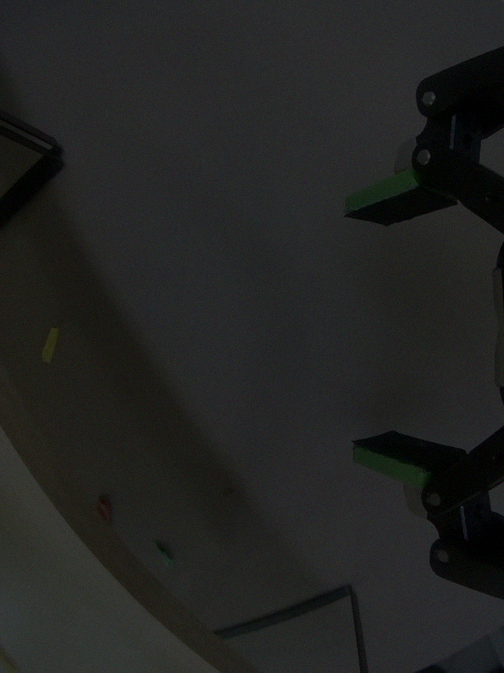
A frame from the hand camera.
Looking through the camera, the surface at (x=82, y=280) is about 24.7cm away.
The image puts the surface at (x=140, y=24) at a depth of 22.0cm.
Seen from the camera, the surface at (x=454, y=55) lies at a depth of 20.5cm.
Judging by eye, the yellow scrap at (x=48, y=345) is 25.4cm from the camera.
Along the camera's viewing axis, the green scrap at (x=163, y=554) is 26.7cm out.
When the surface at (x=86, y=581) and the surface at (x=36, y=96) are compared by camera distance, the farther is the surface at (x=36, y=96).
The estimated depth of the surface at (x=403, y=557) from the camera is 25.3cm.
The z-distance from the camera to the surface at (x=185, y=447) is 25.4cm.
